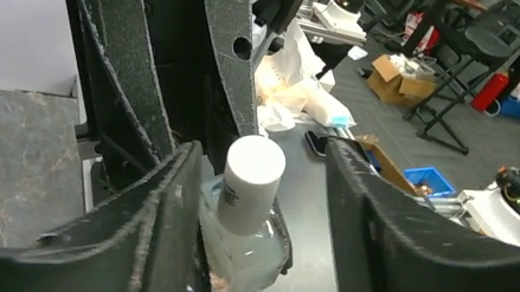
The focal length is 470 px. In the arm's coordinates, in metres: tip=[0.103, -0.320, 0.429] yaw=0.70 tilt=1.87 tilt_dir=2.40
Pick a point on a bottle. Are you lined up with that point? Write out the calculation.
Bottle: at (246, 246)
Going straight down, the gripper lands: below the image
Error right in the image ≈ 0.003 m
Error up in the image ≈ -0.022 m (measured parallel to the ground, though from here the point appears above the landing spot)
Image right, in the arm's axes = (cos(yaw), sin(yaw)) = (cos(0.70), sin(0.70)) = (0.765, 0.644)
Image up, in the arm's axes = (-sin(yaw), cos(yaw)) = (-0.644, 0.765)
Move = error right · image right + error up · image up = 0.003 · (0.765, 0.644) + (-0.022) · (-0.644, 0.765) = (0.016, -0.015) m
Target = tip + move = (0.103, -0.320) + (0.016, -0.015) = (0.119, -0.335) m
Distance to move = √(0.016² + (-0.015)²) = 0.022 m
Lined up (within 0.02 m)? 0.022 ≥ 0.02, so no
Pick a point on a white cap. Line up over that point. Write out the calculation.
White cap: at (255, 166)
Going straight down, the gripper lands: below the image
Error right in the image ≈ -0.008 m
Error up in the image ≈ -0.025 m (measured parallel to the ground, though from here the point appears above the landing spot)
Image right, in the arm's axes = (cos(yaw), sin(yaw)) = (cos(0.70), sin(0.70)) = (0.765, 0.644)
Image up, in the arm's axes = (-sin(yaw), cos(yaw)) = (-0.644, 0.765)
Move = error right · image right + error up · image up = -0.008 · (0.765, 0.644) + (-0.025) · (-0.644, 0.765) = (0.010, -0.024) m
Target = tip + move = (0.103, -0.320) + (0.010, -0.024) = (0.113, -0.344) m
Distance to move = √(0.010² + (-0.024)²) = 0.026 m
Already lined up (within 0.02 m)? 0.026 ≥ 0.02, so no
